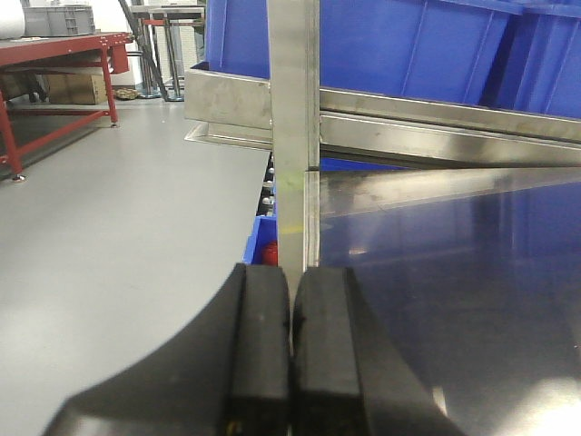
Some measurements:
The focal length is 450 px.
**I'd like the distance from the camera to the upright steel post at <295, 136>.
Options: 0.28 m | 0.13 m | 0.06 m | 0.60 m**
0.60 m

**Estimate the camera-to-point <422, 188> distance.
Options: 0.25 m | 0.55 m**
0.55 m

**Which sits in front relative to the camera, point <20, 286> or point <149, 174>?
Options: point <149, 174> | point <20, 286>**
point <20, 286>

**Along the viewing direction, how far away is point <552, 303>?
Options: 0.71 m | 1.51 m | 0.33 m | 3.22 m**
0.33 m

